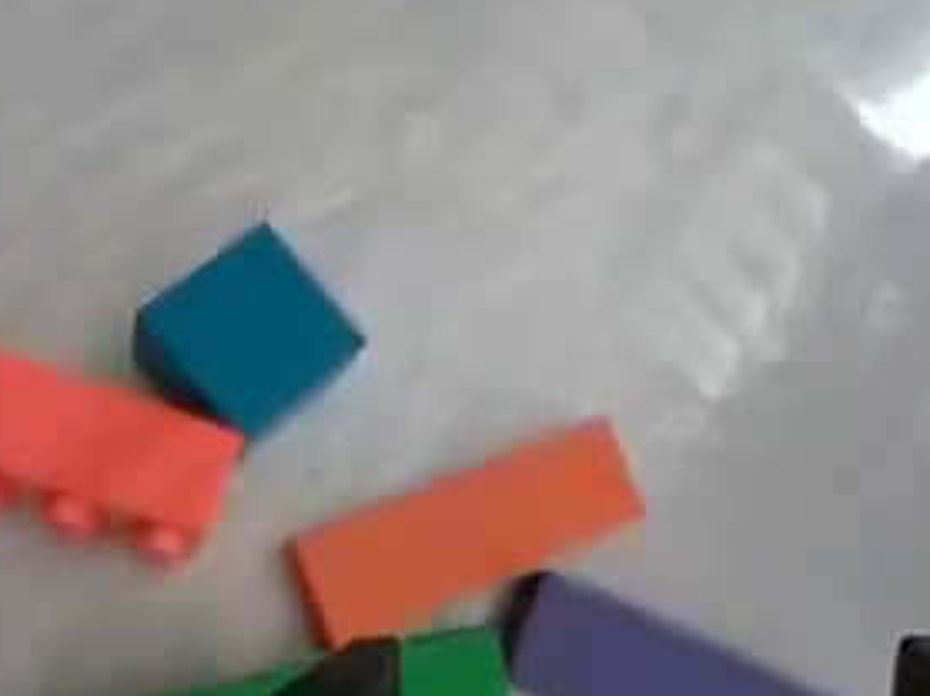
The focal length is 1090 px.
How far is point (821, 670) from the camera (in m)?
0.26
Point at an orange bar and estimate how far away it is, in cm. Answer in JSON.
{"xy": [463, 530], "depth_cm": 21.8}
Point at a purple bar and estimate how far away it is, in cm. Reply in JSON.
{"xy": [680, 684], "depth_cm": 23.0}
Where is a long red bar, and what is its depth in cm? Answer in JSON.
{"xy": [21, 426], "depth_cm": 17.6}
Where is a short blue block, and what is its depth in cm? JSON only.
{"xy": [245, 332], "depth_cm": 19.4}
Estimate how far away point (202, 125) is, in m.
0.23
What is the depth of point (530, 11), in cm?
25.7
